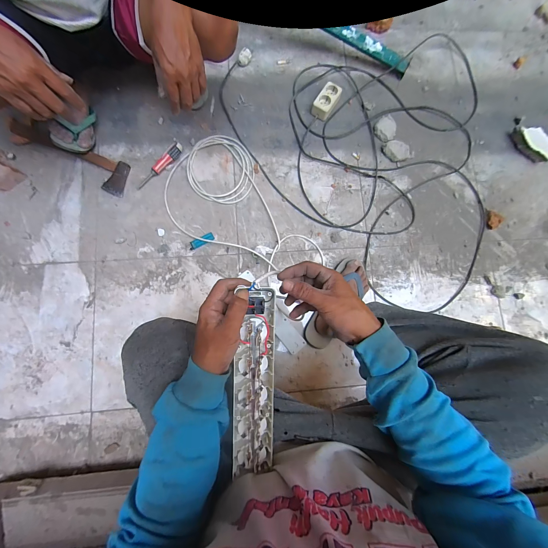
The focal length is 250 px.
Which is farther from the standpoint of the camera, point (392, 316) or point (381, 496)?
point (392, 316)

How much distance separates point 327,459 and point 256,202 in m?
0.65

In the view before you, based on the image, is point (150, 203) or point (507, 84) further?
point (507, 84)

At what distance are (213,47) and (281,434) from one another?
72.3 centimetres

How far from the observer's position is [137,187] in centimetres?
74.6

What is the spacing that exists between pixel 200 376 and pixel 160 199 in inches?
24.19

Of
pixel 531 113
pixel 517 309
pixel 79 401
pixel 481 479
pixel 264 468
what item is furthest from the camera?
pixel 531 113

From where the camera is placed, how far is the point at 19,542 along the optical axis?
0.54 m

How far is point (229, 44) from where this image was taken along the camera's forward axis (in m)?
0.53

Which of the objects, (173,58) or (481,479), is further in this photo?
(173,58)

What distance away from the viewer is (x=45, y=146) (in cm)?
74.5

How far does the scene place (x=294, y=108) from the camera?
824 mm

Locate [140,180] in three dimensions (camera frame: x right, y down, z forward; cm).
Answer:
(-39.5, -27.7, 75.0)

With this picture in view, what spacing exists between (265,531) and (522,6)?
1.76m

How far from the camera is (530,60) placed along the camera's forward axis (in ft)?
3.08

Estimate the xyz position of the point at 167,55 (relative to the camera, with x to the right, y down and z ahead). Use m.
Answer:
(-0.188, -0.385, 0.447)

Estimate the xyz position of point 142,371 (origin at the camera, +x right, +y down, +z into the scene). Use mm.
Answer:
(-172, 128, 333)

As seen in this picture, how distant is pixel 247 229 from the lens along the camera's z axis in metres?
0.76

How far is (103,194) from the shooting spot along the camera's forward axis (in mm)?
734

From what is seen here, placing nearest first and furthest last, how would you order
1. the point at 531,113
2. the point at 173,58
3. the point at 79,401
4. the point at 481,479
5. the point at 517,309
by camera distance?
1. the point at 481,479
2. the point at 173,58
3. the point at 79,401
4. the point at 517,309
5. the point at 531,113

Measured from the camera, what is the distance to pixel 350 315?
310mm

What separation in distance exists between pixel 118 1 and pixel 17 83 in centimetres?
31.2

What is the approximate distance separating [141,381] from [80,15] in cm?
72.8
